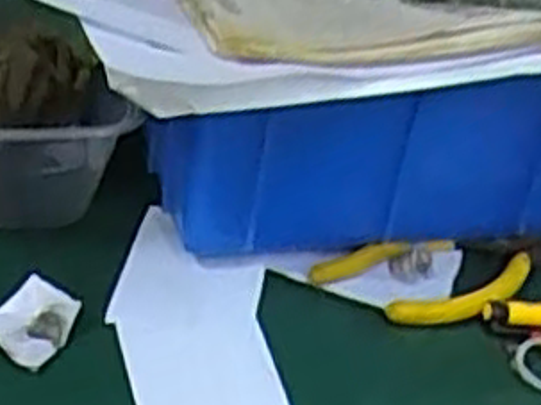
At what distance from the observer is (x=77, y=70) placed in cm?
47.9

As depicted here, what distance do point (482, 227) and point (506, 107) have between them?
64mm

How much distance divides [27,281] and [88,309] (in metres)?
0.03

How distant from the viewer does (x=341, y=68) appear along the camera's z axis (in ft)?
1.25

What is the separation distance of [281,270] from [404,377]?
0.06 meters

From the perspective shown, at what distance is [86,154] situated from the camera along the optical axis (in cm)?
46.8

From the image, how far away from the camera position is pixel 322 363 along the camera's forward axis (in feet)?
1.39

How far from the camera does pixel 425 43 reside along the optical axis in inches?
15.63

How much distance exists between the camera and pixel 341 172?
437 mm

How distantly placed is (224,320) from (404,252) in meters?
0.08

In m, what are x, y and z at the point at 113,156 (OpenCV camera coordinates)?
(-0.066, -0.020, 0.478)

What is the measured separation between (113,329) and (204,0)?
12.3cm

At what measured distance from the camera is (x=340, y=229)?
0.46m

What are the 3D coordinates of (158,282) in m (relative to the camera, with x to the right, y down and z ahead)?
(-0.044, 0.031, 0.446)

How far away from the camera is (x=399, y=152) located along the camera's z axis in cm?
43.7

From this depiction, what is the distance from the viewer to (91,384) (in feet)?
1.30

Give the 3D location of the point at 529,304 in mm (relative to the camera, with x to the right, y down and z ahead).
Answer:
(95, 39, 452)
